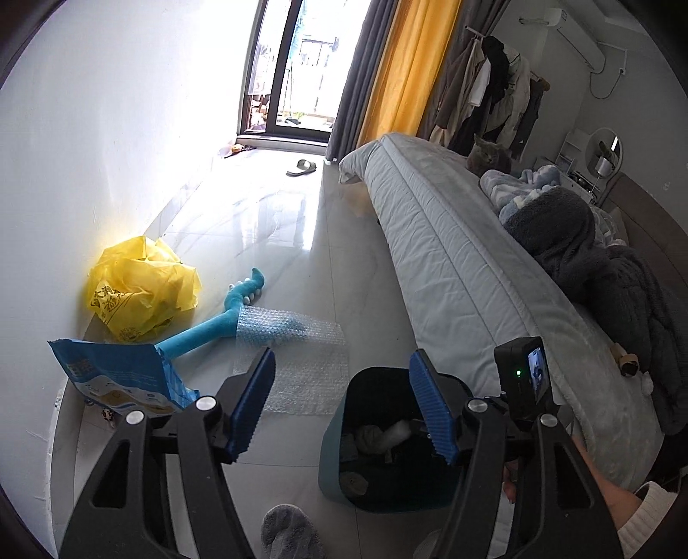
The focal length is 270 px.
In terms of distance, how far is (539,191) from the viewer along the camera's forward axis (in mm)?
375

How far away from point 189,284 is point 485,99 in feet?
6.38

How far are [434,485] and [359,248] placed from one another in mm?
893

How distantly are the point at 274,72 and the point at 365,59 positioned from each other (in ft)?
2.38

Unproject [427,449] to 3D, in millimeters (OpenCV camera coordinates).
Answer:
(170, 328, 433)

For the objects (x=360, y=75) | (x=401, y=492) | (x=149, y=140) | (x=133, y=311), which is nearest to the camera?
(x=401, y=492)

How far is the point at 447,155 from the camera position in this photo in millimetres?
933

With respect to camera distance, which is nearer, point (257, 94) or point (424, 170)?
point (424, 170)

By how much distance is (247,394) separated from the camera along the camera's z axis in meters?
0.08

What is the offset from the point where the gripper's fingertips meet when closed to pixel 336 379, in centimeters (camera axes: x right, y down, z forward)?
(-1.6, 20.9, 52.0)

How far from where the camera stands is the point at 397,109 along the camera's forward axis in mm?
1508

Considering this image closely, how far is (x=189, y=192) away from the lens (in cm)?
109.2

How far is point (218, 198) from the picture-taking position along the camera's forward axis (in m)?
1.15

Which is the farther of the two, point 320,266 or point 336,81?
point 336,81

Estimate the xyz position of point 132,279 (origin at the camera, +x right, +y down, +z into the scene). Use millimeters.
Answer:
(-540, -14, 525)

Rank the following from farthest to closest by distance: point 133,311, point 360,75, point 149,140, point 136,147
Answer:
point 360,75 > point 149,140 > point 136,147 > point 133,311

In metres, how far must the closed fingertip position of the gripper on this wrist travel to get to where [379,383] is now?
0.30

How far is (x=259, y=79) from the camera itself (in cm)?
151.9

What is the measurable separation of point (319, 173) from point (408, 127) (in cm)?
76.5

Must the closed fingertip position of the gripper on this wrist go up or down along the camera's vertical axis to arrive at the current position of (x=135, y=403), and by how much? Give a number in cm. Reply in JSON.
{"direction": "down", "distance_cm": 16.8}

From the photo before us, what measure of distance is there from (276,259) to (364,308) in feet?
1.17

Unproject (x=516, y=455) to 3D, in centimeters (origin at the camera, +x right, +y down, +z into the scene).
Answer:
(5.6, 5.5, 5.8)

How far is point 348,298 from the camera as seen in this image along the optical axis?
2.842ft

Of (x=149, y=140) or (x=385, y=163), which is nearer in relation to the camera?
(x=149, y=140)

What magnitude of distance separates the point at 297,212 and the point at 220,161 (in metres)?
0.82

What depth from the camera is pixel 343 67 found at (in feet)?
5.00

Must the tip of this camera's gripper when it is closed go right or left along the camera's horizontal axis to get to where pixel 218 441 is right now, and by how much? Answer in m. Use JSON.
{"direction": "left", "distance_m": 0.034}
